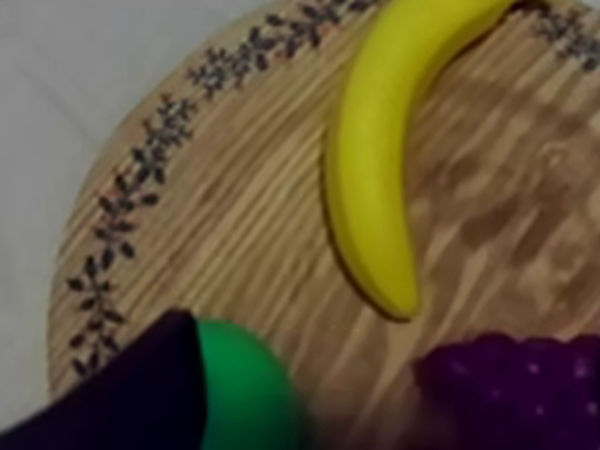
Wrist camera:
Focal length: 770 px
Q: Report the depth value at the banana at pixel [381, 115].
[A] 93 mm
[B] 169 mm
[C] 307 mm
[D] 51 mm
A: [C]
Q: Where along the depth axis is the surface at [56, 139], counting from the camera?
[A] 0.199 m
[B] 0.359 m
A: [B]
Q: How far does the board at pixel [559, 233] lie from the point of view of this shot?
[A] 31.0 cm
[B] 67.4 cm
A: [A]
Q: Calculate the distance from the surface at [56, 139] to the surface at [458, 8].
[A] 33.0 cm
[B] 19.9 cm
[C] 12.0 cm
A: [B]
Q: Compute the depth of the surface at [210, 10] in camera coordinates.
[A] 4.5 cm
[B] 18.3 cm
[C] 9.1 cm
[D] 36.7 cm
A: [D]
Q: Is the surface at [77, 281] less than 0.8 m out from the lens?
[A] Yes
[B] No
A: [A]
